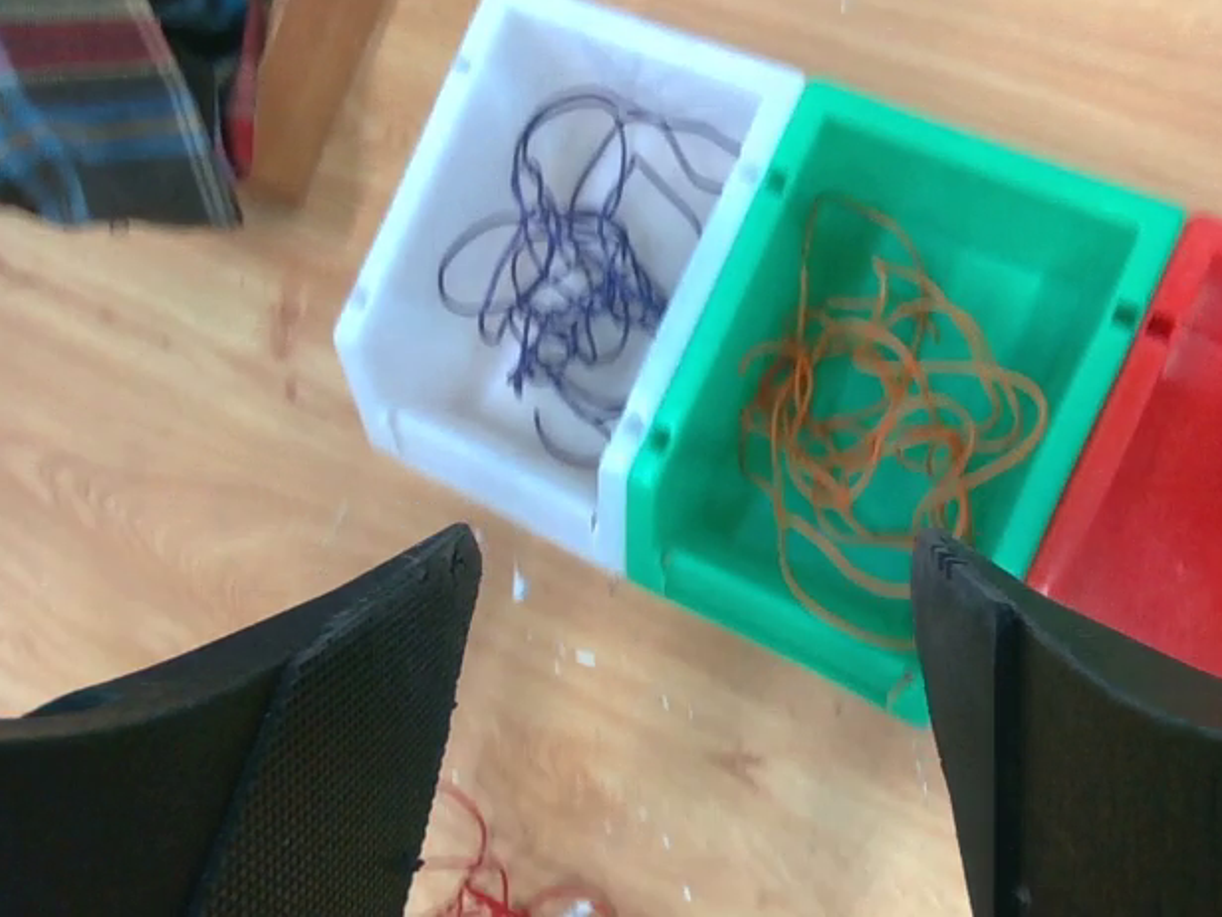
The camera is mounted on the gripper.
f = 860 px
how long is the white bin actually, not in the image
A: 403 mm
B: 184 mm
B: 184 mm

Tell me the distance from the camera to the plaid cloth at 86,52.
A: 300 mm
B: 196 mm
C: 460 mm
A: 300 mm

